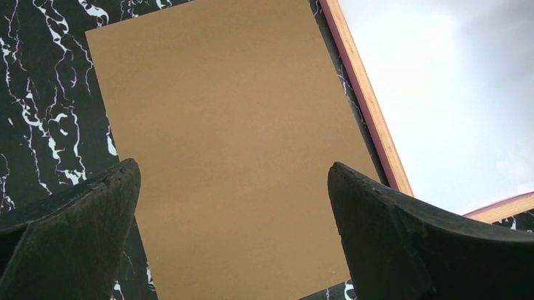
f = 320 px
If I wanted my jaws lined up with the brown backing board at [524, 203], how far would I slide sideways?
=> To line the gripper up with the brown backing board at [524, 203], it needs to move 36.6 cm right.
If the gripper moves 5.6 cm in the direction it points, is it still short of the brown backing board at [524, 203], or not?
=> Yes.
